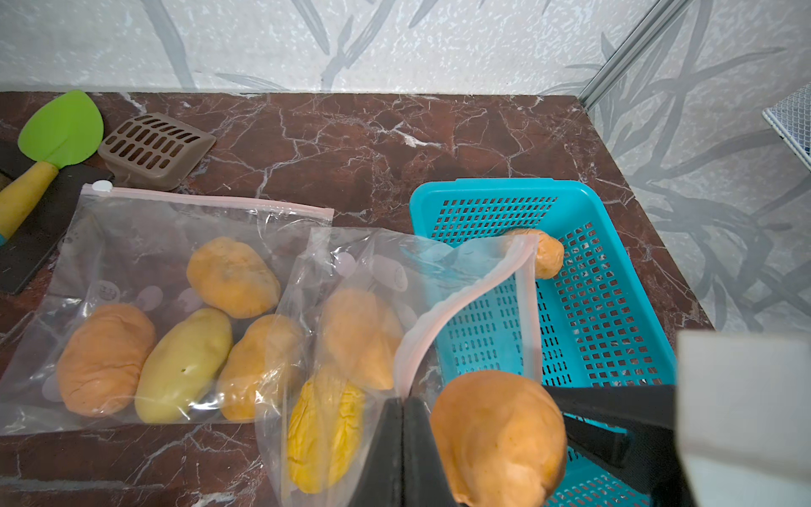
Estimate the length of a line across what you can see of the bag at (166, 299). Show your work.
Real span ~ 22.2 cm
Edge pixels: (156, 423), (175, 193)
Span in the image = sqrt((175 - 156)**2 + (423 - 193)**2) = 231 px
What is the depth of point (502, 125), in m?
0.546
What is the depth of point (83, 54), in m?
0.364
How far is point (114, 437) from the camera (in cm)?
25.4
